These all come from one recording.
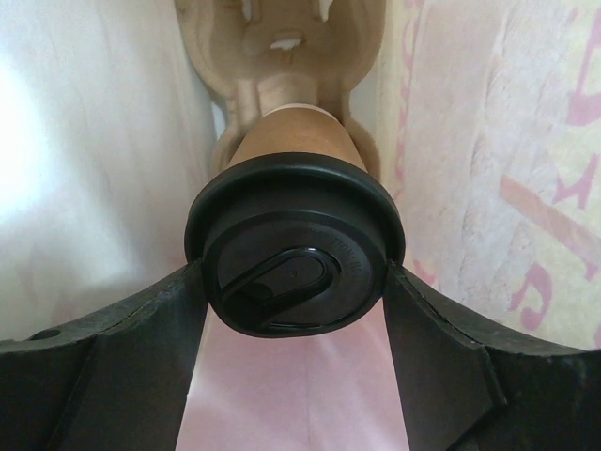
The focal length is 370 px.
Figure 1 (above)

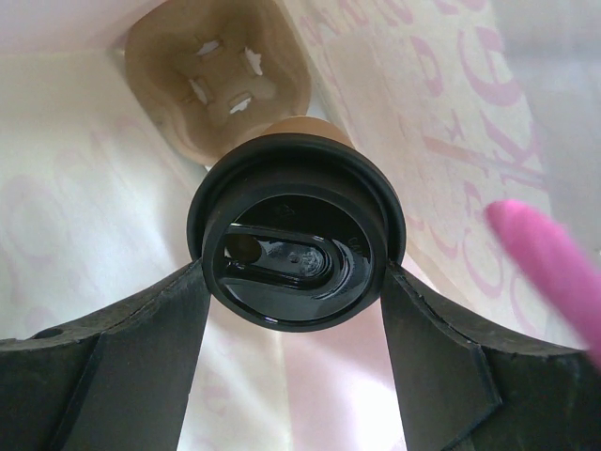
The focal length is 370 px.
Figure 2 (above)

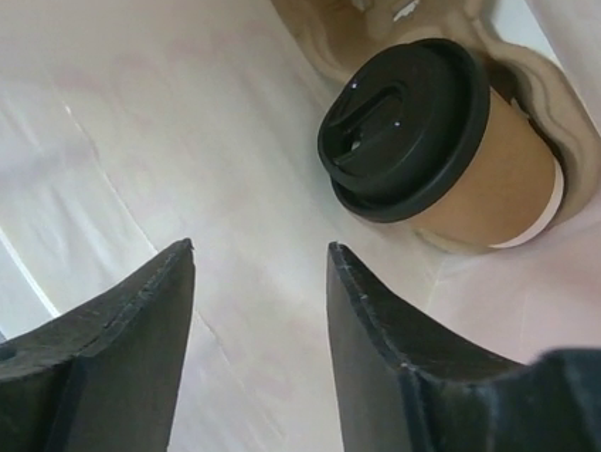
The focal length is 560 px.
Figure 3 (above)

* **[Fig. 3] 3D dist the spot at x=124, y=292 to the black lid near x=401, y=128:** 150 millimetres
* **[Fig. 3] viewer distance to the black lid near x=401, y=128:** 226 millimetres
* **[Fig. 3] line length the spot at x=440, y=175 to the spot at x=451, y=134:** 17 millimetres
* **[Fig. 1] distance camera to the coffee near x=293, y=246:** 134 millimetres
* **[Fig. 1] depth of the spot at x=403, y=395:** 116 millimetres
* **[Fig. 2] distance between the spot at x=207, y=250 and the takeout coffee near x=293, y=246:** 32 millimetres
